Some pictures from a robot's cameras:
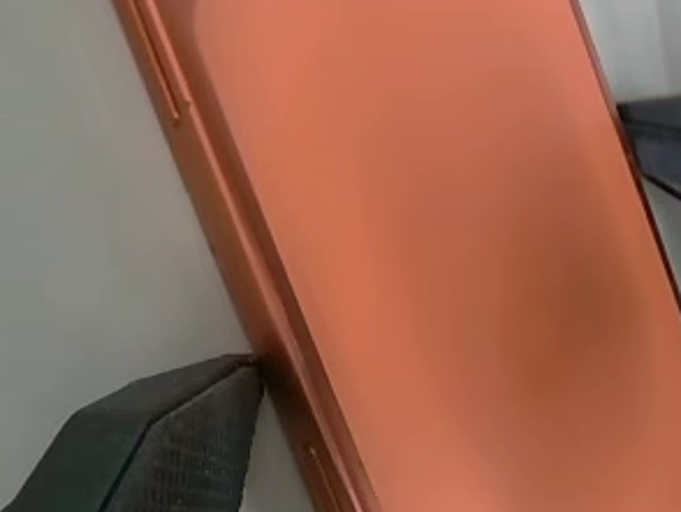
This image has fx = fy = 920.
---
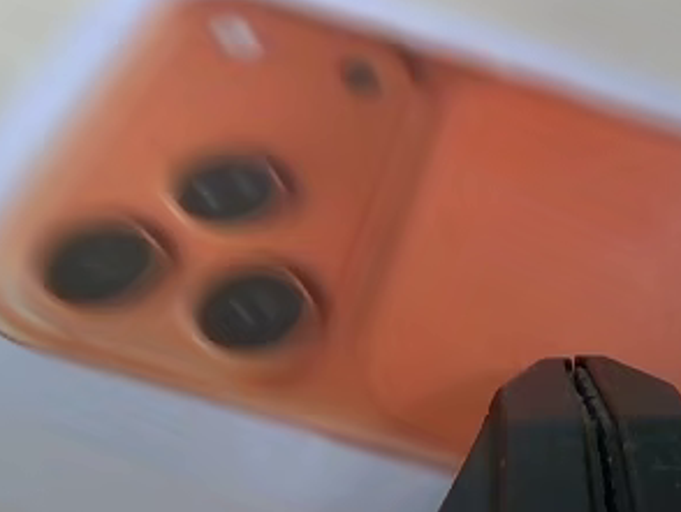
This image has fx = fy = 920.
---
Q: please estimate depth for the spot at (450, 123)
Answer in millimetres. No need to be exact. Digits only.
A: 125
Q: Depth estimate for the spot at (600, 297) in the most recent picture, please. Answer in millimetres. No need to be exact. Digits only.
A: 110
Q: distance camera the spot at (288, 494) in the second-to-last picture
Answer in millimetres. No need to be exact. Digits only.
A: 99
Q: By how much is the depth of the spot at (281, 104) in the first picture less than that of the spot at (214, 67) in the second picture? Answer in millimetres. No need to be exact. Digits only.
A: 30
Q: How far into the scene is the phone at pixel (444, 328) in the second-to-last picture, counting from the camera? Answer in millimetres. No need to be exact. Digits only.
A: 105
